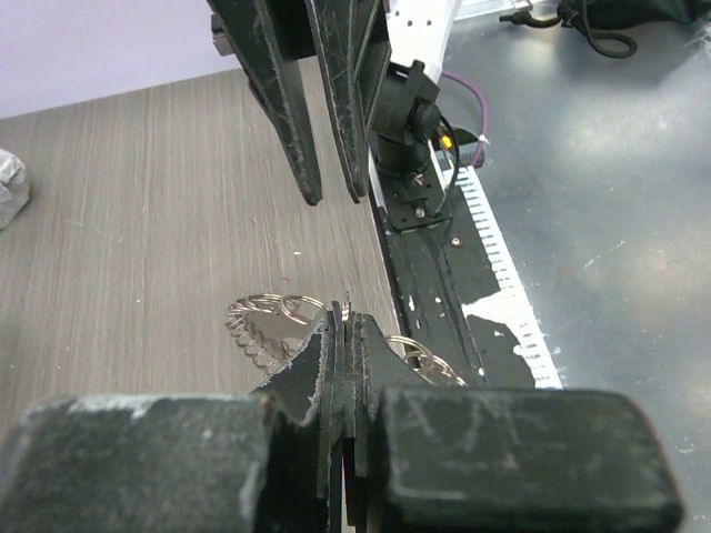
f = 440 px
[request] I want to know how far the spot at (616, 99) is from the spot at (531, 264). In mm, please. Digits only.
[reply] 279
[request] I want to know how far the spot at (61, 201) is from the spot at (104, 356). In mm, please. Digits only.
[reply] 254
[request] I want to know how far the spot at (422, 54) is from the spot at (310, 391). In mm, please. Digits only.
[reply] 409
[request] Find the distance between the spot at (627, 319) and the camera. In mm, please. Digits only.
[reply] 436
